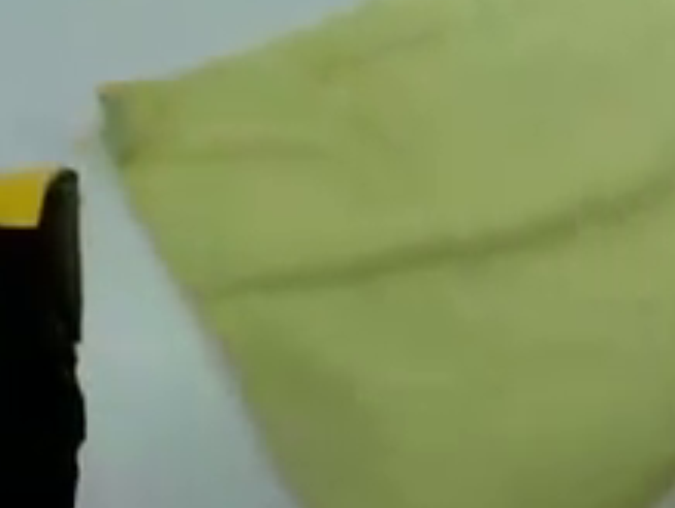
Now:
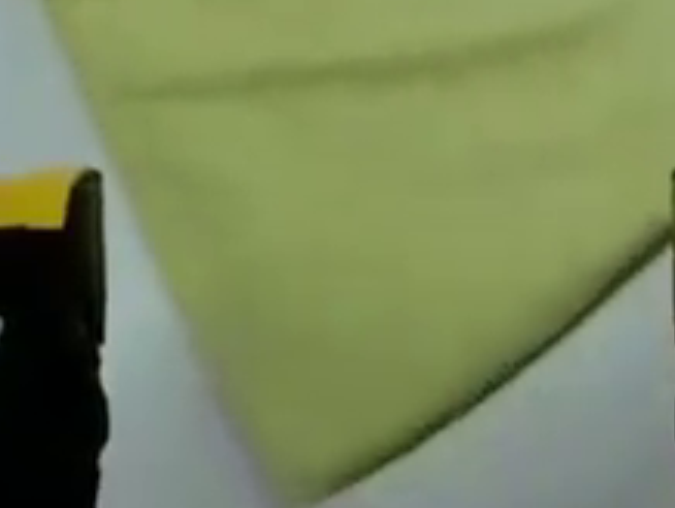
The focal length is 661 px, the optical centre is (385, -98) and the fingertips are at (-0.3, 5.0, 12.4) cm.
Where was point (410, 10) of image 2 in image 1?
[507, 167]
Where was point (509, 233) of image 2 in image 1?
[620, 400]
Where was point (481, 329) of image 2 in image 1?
[603, 502]
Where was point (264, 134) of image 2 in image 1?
[372, 323]
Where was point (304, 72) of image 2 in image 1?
[407, 250]
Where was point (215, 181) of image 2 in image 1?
[325, 376]
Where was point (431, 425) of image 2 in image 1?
out of view
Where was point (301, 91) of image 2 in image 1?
[406, 271]
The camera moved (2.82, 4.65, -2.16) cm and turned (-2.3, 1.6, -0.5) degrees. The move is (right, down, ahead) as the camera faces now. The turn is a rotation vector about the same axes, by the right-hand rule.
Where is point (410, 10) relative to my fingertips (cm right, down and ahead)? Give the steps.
Match in image 1: (507, 167)
Lens distortion: too large to triangulate
Depth by eye ≈ 25.4 cm
Right of the camera = (x − centre x) × depth ÷ focal length = (410 − 385) × 25.4 ÷ 661 = 1.0 cm
Down from the camera = (y − centre y) × depth ÷ focal length = (10 − (-98)) × 25.4 ÷ 661 = 4.2 cm
From the fingertips = (right, down, depth) − fingertips = (1.0, 4.2, 25.4) − (-0.3, 5.0, 12.4) = (1.3, -0.8, 13.0) cm
Between the fingers? no
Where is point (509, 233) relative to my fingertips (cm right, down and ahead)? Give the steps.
Match in image 1: (620, 400)
Lens distortion: too large to triangulate
Depth by eye ≈ 18.0 cm
Right of the camera ≈ 3.8 cm
Down from the camera ≈ 10.1 cm
From the fingertips = (right, down, depth) − fingertips = (3.8, 10.1, 18.0) − (-0.3, 5.0, 12.4) = (4.1, 5.1, 5.6) cm
Between the fingers? no
